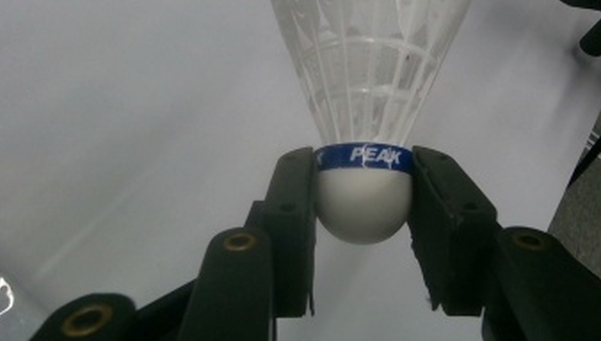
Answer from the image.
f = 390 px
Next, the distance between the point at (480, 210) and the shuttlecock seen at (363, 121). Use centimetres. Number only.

3.3

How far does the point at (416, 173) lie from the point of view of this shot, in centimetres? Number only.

9.1

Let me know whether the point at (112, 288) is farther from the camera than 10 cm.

Yes.

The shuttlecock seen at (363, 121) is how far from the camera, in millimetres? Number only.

90

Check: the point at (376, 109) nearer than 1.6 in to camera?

No.

